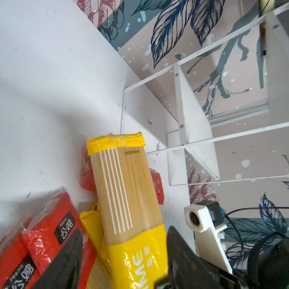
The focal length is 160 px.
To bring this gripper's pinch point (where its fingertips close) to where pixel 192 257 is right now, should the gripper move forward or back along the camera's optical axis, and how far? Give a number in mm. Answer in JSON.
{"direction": "back", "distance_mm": 20}

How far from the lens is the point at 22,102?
22.0 cm

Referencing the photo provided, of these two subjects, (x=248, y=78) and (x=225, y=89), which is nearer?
(x=248, y=78)

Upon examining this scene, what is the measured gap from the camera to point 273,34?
302 mm

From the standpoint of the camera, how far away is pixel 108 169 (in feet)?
0.663

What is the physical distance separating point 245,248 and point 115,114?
2.215 feet

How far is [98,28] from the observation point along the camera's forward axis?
45.9cm

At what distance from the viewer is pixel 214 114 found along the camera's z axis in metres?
0.870

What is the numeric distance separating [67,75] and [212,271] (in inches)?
14.99

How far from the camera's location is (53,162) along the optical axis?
0.798ft

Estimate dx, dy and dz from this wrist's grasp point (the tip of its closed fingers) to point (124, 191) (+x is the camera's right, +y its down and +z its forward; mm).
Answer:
(-14, 8, 113)

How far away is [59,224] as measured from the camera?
0.195m

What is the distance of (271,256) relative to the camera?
25.4 centimetres

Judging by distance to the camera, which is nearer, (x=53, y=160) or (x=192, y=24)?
(x=53, y=160)

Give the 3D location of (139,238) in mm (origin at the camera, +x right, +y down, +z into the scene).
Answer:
(-8, 111, 209)

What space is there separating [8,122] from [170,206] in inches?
20.15

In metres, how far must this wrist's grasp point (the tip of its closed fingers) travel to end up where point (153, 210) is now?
0.148

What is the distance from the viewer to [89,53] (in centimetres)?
37.2

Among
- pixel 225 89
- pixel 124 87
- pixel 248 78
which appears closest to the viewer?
pixel 124 87

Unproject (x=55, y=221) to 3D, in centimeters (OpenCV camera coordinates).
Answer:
(-11.1, 9.0, 19.1)

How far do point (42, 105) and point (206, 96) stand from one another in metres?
0.683

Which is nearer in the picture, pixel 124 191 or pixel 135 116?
pixel 124 191

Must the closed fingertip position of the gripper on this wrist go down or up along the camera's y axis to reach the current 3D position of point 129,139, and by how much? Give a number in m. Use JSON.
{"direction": "up", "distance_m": 0.055}

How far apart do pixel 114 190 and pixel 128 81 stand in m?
0.392

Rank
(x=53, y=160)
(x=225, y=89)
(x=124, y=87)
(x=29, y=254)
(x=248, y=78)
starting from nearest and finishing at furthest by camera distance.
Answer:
1. (x=29, y=254)
2. (x=53, y=160)
3. (x=124, y=87)
4. (x=248, y=78)
5. (x=225, y=89)

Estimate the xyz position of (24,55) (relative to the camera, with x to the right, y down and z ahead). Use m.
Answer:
(-0.193, -0.133, 0.235)

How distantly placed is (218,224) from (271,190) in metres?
0.561
